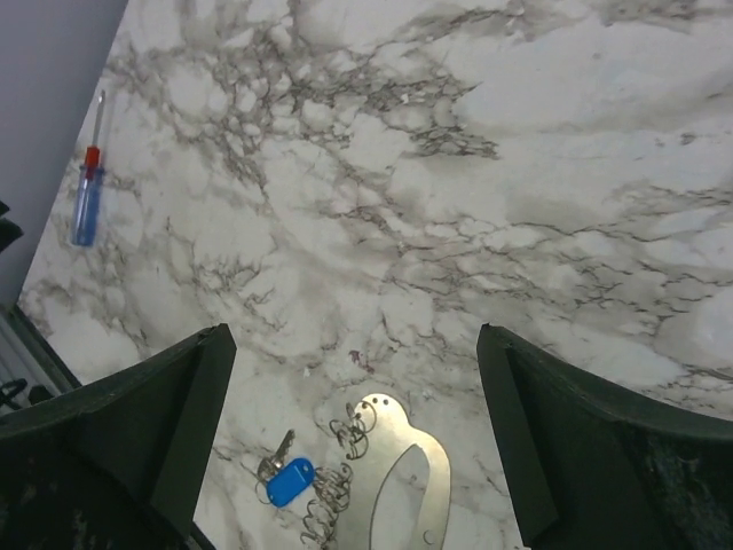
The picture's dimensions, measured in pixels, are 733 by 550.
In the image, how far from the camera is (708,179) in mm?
236

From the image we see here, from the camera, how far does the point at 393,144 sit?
0.339 m

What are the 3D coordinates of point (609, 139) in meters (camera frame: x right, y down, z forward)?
(0.142, -0.082, 0.264)

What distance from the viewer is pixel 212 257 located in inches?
16.67

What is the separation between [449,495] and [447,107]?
263 mm

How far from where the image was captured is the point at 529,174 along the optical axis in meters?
0.285

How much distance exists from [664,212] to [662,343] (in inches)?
2.81

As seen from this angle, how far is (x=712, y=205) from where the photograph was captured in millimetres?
234

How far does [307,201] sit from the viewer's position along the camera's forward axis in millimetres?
374

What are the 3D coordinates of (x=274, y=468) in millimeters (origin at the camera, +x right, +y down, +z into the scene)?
(-76, 150, 354)

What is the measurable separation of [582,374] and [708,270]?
0.624 feet

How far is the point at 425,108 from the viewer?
12.96 inches

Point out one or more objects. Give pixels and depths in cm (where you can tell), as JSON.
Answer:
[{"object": "beaded chain", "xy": [324, 510]}, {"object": "flat pale metal tag", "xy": [395, 482], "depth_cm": 30.2}, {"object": "screwdriver", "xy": [86, 189], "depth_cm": 53.3}, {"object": "keys", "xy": [286, 476], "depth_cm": 34.3}, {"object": "keyring", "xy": [351, 432]}]

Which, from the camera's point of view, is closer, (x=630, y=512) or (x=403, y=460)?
(x=630, y=512)

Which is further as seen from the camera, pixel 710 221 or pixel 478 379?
pixel 478 379

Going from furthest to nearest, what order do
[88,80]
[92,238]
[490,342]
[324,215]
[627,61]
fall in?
[88,80]
[92,238]
[324,215]
[627,61]
[490,342]

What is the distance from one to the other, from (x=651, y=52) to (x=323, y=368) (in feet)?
0.970

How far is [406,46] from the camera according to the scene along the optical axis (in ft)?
1.131
